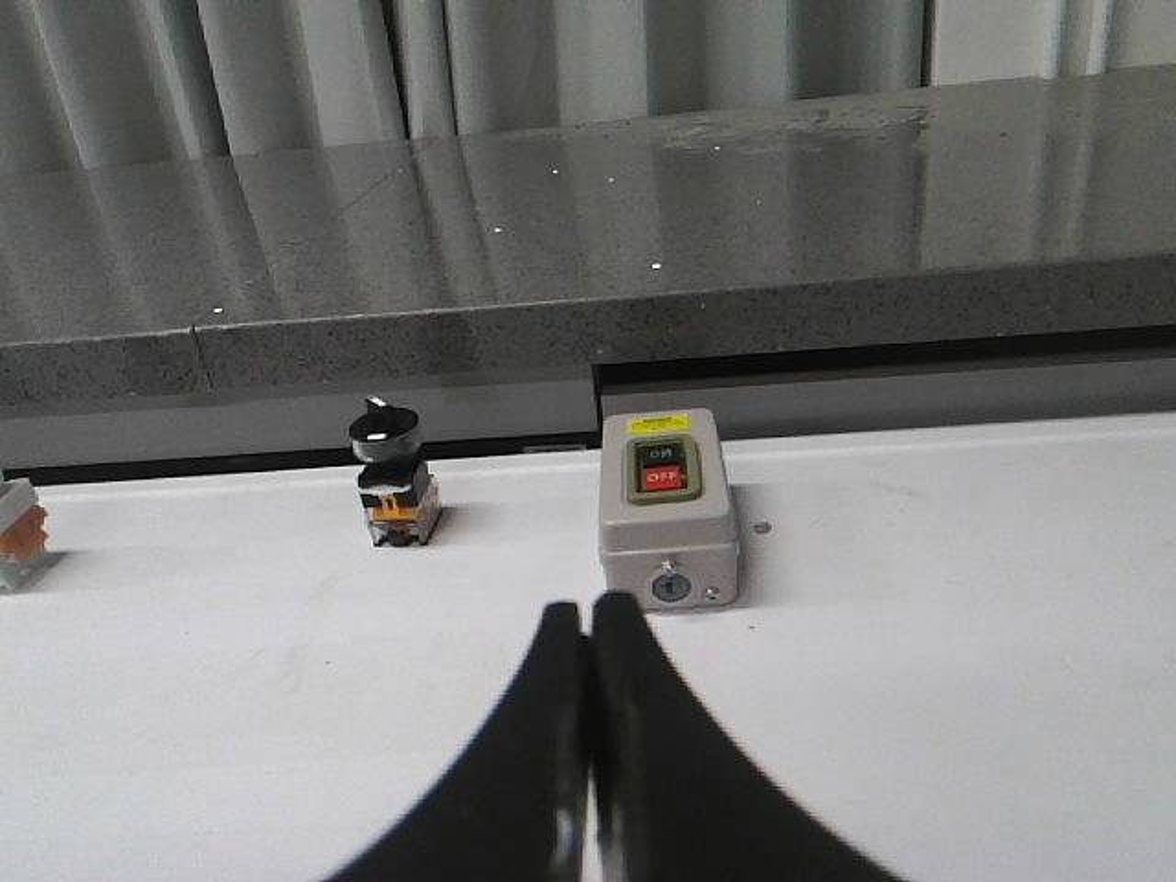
From the lens, the switch box located at (667, 509) is about 38 centimetres away.
The span of the switch box located at (667, 509) from edge to edge is 6 centimetres.
